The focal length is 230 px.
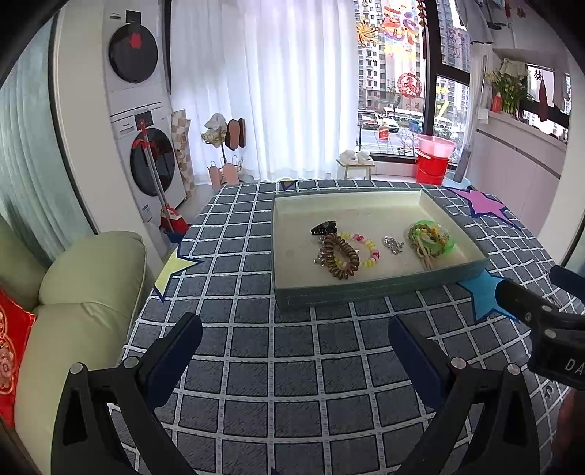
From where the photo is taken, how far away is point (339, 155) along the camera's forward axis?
5.868 ft

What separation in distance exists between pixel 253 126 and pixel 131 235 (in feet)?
5.014

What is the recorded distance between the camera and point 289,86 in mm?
1420

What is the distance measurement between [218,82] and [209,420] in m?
2.080

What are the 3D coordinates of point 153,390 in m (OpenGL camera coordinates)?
(-0.049, -0.049, -0.055)

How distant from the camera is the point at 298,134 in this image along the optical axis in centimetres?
168.8

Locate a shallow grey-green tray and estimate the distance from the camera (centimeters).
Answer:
[289, 252], 30.4 centimeters

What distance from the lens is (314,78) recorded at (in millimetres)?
1366

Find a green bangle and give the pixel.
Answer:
(437, 237)

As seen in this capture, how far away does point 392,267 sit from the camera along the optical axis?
0.884 ft

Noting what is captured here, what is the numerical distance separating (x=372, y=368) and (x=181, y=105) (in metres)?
2.239

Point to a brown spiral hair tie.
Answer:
[340, 257]

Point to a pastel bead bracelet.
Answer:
(365,250)

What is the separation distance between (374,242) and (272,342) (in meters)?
0.197

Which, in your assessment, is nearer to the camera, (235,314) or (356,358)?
(356,358)

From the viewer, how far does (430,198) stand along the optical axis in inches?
14.07

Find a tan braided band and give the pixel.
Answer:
(420, 243)

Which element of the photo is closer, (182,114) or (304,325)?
(304,325)

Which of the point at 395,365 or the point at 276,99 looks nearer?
the point at 395,365

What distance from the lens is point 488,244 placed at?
0.293 meters

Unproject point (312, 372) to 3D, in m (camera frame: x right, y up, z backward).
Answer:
(0.016, -0.109, -0.180)

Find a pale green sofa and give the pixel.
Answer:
(83, 292)

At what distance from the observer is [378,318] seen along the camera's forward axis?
8.58 inches
